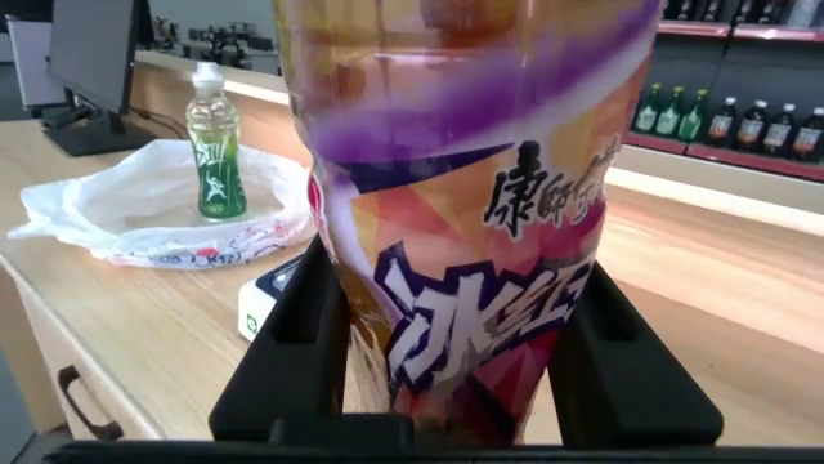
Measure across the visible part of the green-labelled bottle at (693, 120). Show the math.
True size ~ 20.7 cm
Endpoints: (683, 141), (707, 91)
Size in pixels = sqrt((707 - 683)**2 + (141 - 91)**2) = 55 px
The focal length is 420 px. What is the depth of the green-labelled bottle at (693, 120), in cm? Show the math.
Depth = focal length * true size / size in pixels = 420 * 20.7 / 55 = 158.1 cm
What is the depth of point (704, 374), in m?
0.381
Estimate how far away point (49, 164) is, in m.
0.755
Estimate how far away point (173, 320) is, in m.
0.395
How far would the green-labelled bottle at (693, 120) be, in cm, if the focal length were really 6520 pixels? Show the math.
Depth = focal length * true size / size in pixels = 6520 * 20.7 / 55 = 2453.9 cm
